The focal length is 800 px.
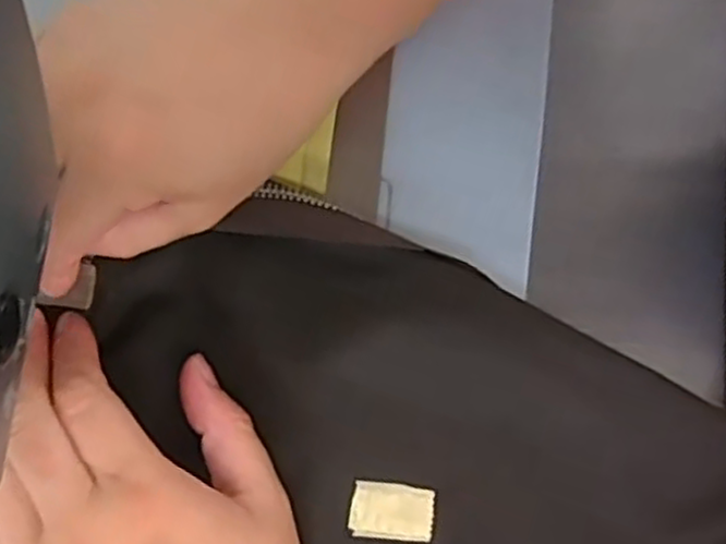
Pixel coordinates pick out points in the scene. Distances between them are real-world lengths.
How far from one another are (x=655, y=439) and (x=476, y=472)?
0.175 ft

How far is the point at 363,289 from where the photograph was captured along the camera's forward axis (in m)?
0.261

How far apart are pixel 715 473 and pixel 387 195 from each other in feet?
0.441

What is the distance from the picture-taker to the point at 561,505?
0.258m

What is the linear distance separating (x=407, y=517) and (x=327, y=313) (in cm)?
7.0

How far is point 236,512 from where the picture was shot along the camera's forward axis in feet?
0.760

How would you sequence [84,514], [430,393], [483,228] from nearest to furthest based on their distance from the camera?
[84,514]
[430,393]
[483,228]

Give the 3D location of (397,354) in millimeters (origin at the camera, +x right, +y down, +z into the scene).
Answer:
(10, 26, 258)

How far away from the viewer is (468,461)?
261 millimetres

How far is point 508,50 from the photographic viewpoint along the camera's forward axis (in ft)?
0.981

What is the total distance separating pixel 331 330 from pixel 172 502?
7.3 cm

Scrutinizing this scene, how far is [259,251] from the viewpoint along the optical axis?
0.262 metres

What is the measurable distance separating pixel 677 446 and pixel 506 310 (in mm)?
63

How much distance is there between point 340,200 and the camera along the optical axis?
0.295 m

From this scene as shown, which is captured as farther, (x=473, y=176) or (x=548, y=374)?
(x=473, y=176)

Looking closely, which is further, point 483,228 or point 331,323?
point 483,228

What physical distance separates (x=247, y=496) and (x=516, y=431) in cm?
8.5

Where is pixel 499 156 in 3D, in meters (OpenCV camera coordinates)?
(0.048, -0.043, 0.300)

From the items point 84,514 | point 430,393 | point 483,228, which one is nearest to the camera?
point 84,514

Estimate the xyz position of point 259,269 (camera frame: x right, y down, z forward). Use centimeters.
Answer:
(-3.5, -0.1, 26.0)

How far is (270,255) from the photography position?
0.856 ft

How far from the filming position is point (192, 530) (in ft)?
0.722

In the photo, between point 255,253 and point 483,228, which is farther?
point 483,228
